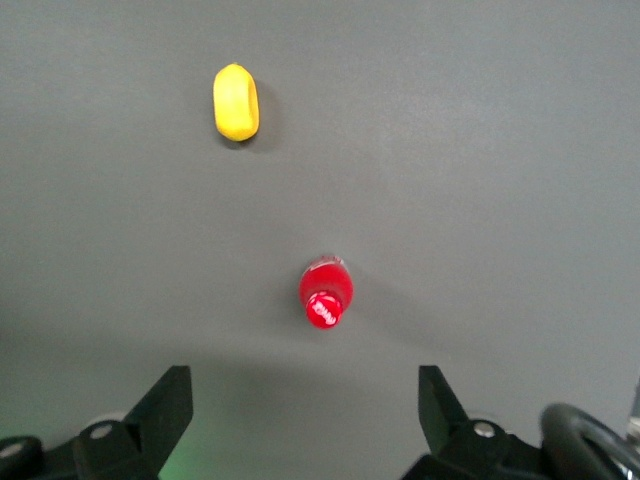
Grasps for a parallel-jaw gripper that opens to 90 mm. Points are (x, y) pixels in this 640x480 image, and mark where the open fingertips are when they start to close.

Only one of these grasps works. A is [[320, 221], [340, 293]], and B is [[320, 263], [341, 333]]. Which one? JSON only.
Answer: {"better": "B", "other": "finger_hits_object"}

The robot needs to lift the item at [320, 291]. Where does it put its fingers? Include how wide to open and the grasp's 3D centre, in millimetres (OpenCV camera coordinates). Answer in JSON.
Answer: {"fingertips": [[294, 294], [353, 292]], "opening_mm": 48, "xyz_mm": [-1, 43, 313]}

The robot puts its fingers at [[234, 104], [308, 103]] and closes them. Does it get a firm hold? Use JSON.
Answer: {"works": false, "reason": "finger_hits_object"}

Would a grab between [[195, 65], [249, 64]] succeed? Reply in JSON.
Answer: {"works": false, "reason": "slips"}

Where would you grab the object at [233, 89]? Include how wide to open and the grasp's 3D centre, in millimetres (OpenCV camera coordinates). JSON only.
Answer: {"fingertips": [[211, 105], [268, 105]], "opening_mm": 65, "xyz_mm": [-97, -154, 440]}

